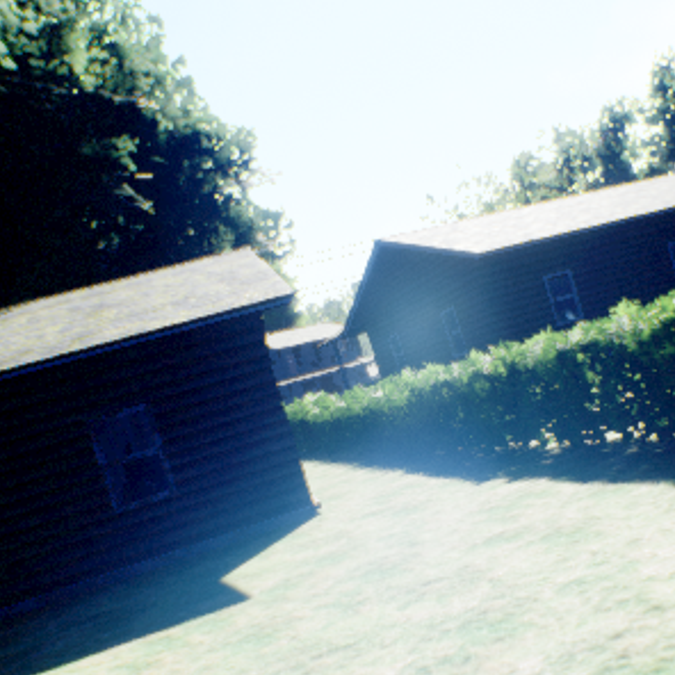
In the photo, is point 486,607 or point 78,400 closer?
point 486,607

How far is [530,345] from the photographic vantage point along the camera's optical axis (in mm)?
11746

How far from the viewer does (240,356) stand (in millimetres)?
12645

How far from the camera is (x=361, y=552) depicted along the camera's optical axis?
8402 millimetres

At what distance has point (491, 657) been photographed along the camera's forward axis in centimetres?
427

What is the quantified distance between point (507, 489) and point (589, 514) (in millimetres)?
2614

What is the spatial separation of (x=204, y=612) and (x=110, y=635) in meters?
1.22

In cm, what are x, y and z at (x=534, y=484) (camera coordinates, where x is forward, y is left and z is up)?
(921, -261, -196)

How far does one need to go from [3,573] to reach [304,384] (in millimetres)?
59915

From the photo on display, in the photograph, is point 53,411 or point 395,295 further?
point 395,295

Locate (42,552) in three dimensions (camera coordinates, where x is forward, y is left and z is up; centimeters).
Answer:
(1189, 467, -352)

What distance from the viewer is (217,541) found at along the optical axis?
12.1 metres

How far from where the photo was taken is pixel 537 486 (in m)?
9.01

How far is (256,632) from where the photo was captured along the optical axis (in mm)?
6484

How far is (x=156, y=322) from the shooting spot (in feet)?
38.4

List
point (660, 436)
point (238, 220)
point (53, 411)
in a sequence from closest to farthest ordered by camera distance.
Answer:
point (660, 436)
point (53, 411)
point (238, 220)

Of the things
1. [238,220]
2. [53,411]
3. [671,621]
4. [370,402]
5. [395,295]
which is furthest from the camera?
[238,220]

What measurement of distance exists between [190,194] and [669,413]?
25.6m

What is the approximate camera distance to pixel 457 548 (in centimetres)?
720

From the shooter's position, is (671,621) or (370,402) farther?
(370,402)

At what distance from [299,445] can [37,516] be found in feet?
65.8

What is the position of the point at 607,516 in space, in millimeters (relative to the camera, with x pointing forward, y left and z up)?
(6599, -2594, -1728)

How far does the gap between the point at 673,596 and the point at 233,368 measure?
30.3ft
